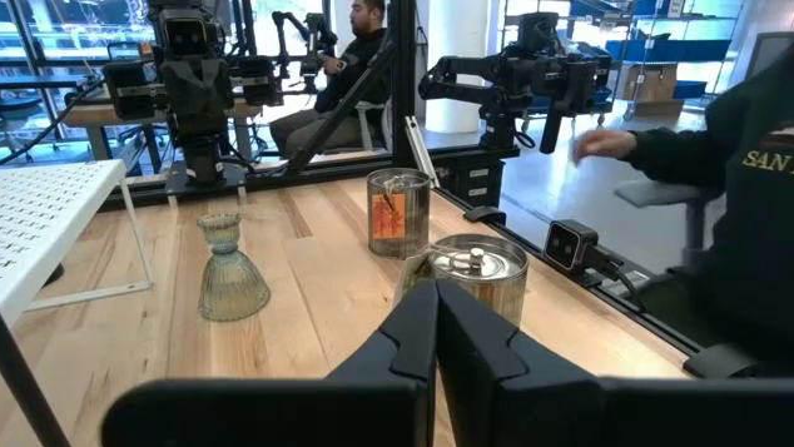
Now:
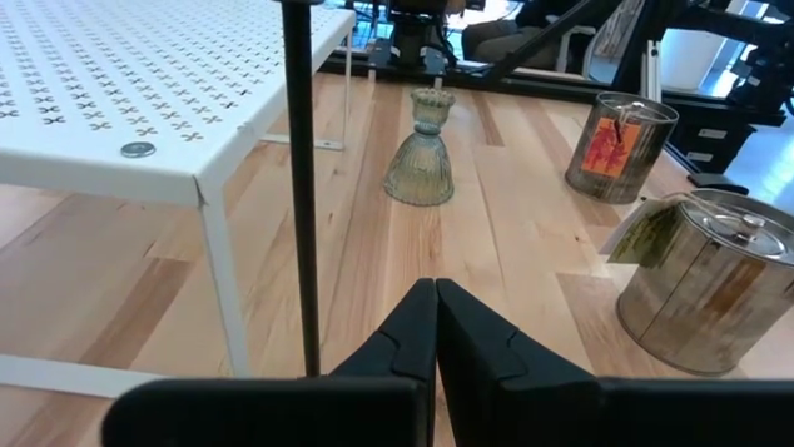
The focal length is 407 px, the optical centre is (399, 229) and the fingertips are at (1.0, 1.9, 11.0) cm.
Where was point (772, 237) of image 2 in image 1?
[495, 257]
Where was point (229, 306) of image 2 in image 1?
out of view
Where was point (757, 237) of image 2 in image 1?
[484, 263]
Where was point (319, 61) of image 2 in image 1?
[85, 221]
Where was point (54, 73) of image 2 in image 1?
out of view
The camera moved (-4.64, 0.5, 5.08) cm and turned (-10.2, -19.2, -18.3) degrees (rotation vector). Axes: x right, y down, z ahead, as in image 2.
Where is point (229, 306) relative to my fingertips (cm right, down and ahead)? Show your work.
Same point in image 1: out of view, so can't triangulate
Depth ~ 16.2 cm
Right of the camera = (x - centre x) * depth / focal length = (229 - 399) * 16.2 / 407 = -6.8 cm
Down from the camera = (y - centre y) * depth / focal length = (306 - 229) * 16.2 / 407 = 3.1 cm
Offset = (right, down, depth) - fingertips = (-6.8, 3.1, 16.2) - (1.0, 1.9, 11.0) = (-7.8, 1.2, 5.2) cm
Between the fingers? no
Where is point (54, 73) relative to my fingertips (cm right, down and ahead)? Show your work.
Same point in image 1: out of view, so can't triangulate
Depth ~ 19.7 cm
Right of the camera ~ -17.0 cm
Down from the camera ~ -7.7 cm
Offset = (right, down, depth) - fingertips = (-17.0, -7.7, 19.7) - (1.0, 1.9, 11.0) = (-18.0, -9.6, 8.7) cm
Between the fingers? no
